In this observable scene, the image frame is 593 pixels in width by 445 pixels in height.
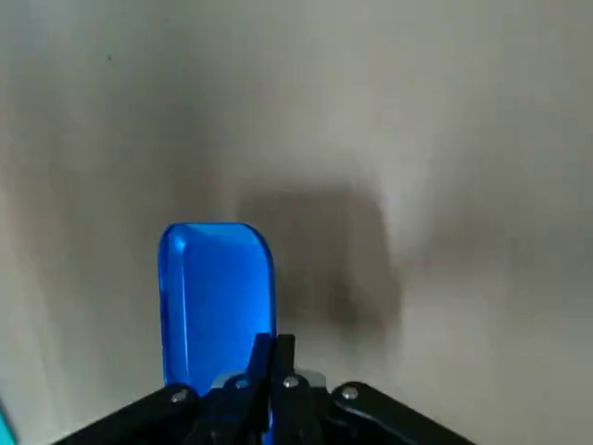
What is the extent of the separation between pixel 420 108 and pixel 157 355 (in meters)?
0.286

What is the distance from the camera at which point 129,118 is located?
0.263m

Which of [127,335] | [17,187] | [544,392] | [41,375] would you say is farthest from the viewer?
[41,375]

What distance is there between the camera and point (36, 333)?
1.435ft

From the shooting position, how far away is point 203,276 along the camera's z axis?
6.91 inches

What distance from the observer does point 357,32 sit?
0.167 m

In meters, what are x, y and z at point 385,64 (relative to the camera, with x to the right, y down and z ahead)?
(0.040, -0.073, 0.163)

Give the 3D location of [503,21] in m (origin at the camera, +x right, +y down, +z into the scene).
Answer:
(0.080, -0.078, 0.138)

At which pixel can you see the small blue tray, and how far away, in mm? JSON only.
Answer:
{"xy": [218, 287], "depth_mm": 174}

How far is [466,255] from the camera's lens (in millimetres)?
162

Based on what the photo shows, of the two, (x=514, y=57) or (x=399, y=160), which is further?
(x=399, y=160)

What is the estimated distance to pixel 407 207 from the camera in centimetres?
17.1

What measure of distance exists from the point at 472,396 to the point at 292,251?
0.388 feet

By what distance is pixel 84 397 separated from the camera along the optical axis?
406mm

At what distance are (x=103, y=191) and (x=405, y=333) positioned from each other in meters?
0.261

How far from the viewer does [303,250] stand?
8.17 inches

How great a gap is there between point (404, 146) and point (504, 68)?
48 millimetres

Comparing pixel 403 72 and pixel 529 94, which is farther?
pixel 403 72
